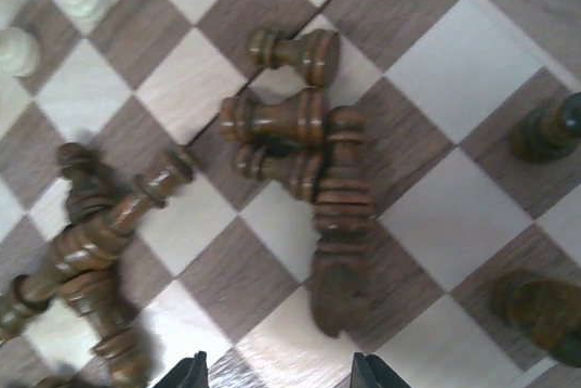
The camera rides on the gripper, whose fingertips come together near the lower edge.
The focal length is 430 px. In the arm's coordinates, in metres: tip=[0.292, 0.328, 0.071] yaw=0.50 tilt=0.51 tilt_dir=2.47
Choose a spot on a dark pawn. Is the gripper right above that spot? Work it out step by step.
Dark pawn: at (556, 127)
Where the gripper would land: (304, 339)
Error right in the picture ≈ 0.062 m
Error up in the picture ≈ 0.057 m
Picture right, in the arm's axes = (cos(yaw), sin(yaw)) = (cos(0.50), sin(0.50)) = (0.878, 0.479)
Picture up, in the arm's axes = (-sin(yaw), cos(yaw)) = (-0.479, 0.878)
Move = error right × picture right + error up × picture up = 0.062 × (0.878, 0.479) + 0.057 × (-0.479, 0.878) = (0.027, 0.080) m
Target = tip + move = (0.292, 0.328) + (0.027, 0.080) = (0.319, 0.408) m
Length of the move = √(0.027² + 0.080²) = 0.084 m
Lined up (within 0.02 m)? 0.084 ≥ 0.02, so no
